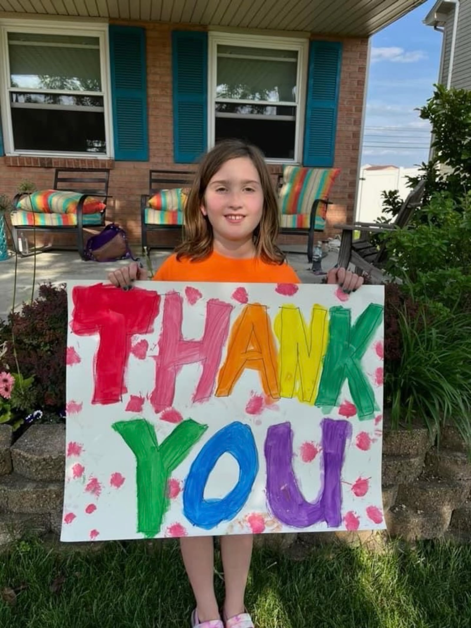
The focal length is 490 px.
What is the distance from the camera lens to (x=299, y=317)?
136 centimetres

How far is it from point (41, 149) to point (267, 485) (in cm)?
634

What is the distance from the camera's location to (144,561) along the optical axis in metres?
1.58

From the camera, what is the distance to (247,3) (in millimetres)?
5652

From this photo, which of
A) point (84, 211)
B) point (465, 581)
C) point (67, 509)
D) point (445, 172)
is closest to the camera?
point (67, 509)

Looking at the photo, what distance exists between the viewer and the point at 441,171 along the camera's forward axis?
13.5 feet

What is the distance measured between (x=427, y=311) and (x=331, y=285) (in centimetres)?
89

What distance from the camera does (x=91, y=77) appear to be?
6.37 m

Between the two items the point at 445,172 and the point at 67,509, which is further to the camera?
the point at 445,172

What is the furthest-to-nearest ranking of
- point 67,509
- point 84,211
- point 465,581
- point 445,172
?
point 84,211 > point 445,172 > point 465,581 > point 67,509

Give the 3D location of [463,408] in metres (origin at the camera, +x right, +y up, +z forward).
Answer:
(0.81, -0.34, 1.74)

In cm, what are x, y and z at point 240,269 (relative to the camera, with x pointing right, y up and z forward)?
(1, 13, 147)

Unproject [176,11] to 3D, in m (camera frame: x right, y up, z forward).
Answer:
(-0.71, 3.63, 5.86)

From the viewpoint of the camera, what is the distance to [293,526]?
1333 millimetres

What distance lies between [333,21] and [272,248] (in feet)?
19.1

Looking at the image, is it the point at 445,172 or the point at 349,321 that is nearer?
the point at 349,321

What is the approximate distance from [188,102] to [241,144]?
551 centimetres

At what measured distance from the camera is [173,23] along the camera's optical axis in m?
6.12

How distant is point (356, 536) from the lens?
5.65ft

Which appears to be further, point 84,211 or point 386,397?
point 84,211

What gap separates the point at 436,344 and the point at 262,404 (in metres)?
0.89

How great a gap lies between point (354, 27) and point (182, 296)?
20.6 feet

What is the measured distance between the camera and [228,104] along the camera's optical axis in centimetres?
672
